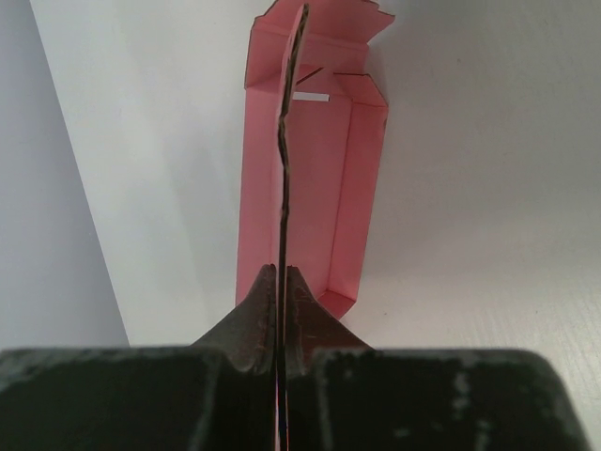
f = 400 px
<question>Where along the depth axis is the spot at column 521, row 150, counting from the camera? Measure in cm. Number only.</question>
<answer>18.1</answer>
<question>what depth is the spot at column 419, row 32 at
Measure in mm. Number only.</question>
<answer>201</answer>
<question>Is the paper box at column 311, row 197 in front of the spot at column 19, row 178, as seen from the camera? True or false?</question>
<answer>true</answer>
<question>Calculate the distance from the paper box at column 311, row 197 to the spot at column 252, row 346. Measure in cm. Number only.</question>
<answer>14.7</answer>
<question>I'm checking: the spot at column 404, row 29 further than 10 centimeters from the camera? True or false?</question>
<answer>true</answer>
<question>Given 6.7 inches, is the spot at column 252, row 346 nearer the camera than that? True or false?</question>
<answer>true</answer>
